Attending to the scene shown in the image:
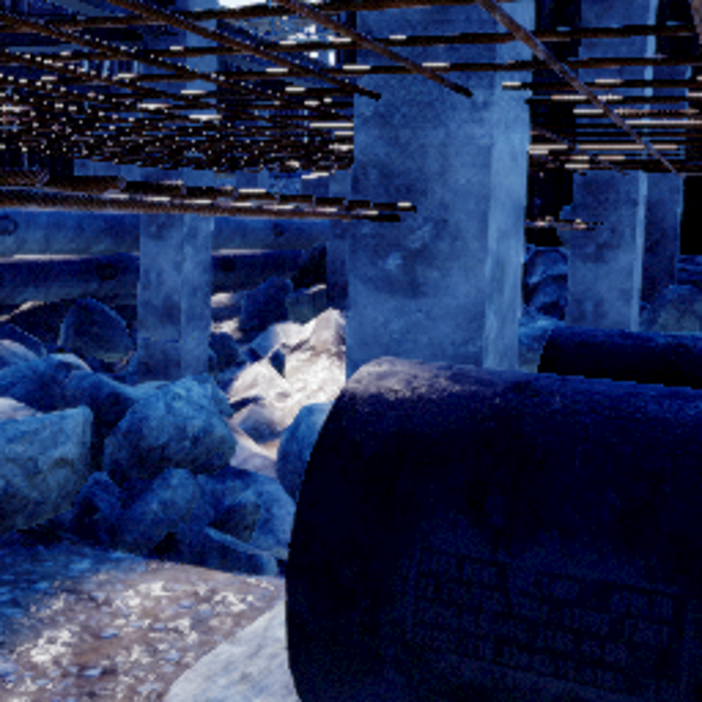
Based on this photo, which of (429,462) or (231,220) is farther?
(231,220)

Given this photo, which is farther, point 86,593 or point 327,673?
point 86,593

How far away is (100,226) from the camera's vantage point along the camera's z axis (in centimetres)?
1169

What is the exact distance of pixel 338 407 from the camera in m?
1.54

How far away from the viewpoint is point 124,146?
7017mm

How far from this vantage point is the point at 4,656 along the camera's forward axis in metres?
3.70

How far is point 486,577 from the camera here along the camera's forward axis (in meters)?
1.32

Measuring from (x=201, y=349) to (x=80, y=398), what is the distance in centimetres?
412

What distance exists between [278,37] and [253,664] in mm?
24164

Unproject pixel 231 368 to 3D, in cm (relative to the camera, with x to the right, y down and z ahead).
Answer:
(-171, 22, 1279)

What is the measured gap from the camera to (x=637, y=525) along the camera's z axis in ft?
4.14

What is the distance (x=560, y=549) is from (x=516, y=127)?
110 inches

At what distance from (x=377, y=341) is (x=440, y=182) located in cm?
72

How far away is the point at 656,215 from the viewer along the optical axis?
1254 cm

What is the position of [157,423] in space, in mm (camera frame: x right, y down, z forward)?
(-1265, 458, 5878)

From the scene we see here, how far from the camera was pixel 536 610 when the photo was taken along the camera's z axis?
1.29 metres

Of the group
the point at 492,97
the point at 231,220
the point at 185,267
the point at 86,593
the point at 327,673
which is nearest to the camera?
the point at 327,673

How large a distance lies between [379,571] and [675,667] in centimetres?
44

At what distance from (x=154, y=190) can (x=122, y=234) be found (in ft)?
34.2

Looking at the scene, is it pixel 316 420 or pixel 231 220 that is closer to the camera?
pixel 316 420

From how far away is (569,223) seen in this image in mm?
6610

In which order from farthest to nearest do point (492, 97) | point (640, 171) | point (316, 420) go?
point (640, 171), point (316, 420), point (492, 97)

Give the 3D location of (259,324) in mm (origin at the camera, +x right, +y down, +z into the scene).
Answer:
(-1652, -523, 16041)
